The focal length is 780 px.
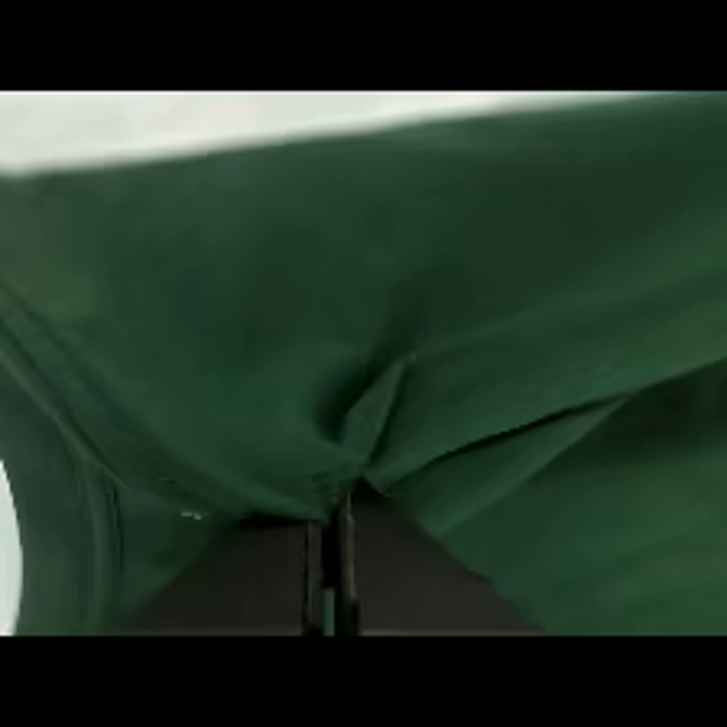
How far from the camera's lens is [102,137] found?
0.745ft

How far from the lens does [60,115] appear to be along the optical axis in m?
0.223

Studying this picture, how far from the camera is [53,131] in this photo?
22.3cm

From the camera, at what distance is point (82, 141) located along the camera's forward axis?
226mm

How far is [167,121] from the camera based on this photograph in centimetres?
23.1

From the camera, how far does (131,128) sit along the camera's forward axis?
22.9 centimetres
